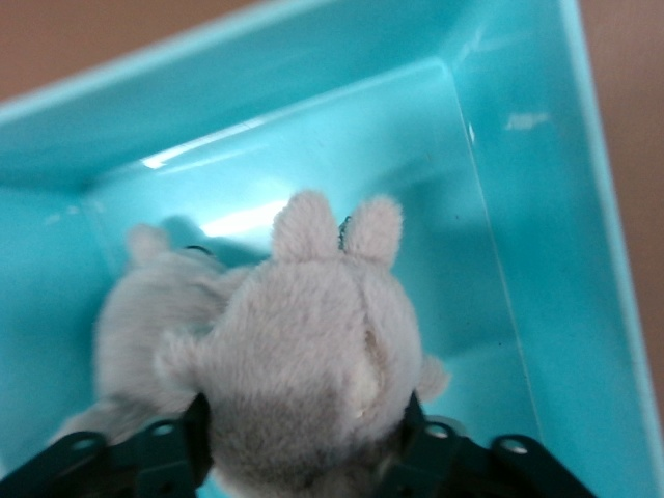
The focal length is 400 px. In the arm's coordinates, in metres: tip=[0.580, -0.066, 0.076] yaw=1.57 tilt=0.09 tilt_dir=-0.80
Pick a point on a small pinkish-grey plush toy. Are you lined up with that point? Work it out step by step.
Small pinkish-grey plush toy: pixel (301, 347)
Spot straight below the gripper: (310, 405)
Gap right in the image: about 0.005 m (measured parallel to the ground, though from here the point appears left of the landing spot)
Gap up in the image: about 0.043 m
Image right, in the arm's axes = (cos(yaw), sin(yaw)) = (cos(1.57), sin(1.57)) = (0.001, 1.000)
Image up, in the arm's axes = (-sin(yaw), cos(yaw)) = (-1.000, 0.001)
Move = gap right * image right + gap up * image up = 0.005 * (0.001, 1.000) + 0.043 * (-1.000, 0.001) = (-0.043, 0.005) m
Goal = tip + move = (0.580, -0.066) + (-0.043, 0.005) = (0.537, -0.061) m
Length of the move = sqrt((-0.043)^2 + 0.005^2) = 0.043 m
Lined up (within 0.02 m)? 0.043 >= 0.02, so no
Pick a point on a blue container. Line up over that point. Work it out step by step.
Blue container: pixel (454, 108)
Spot straight below the gripper: (310, 405)
Gap right in the image: about 0.073 m
Gap up in the image: about 0.129 m
Image right, in the arm's axes = (cos(yaw), sin(yaw)) = (cos(1.57), sin(1.57)) = (0.001, 1.000)
Image up, in the arm's axes = (-sin(yaw), cos(yaw)) = (-1.000, 0.001)
Move = gap right * image right + gap up * image up = 0.073 * (0.001, 1.000) + 0.129 * (-1.000, 0.001) = (-0.129, 0.073) m
Goal = tip + move = (0.580, -0.066) + (-0.129, 0.073) = (0.451, 0.007) m
Length of the move = sqrt((-0.129)^2 + 0.073^2) = 0.148 m
Lined up to begin with (within 0.02 m)? 0.148 >= 0.02, so no
